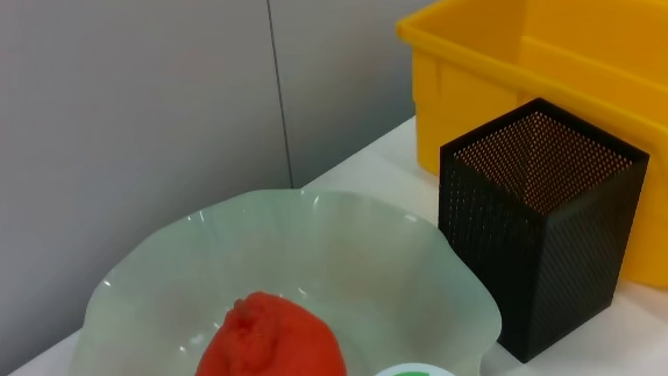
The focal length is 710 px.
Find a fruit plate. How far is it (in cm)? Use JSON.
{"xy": [362, 262], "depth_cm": 42.2}
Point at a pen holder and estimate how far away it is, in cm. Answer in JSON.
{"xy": [540, 191], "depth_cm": 42.4}
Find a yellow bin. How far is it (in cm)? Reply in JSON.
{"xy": [561, 32], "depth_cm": 51.7}
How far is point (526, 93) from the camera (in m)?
0.40
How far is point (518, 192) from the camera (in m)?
0.43
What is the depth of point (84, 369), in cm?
35.6
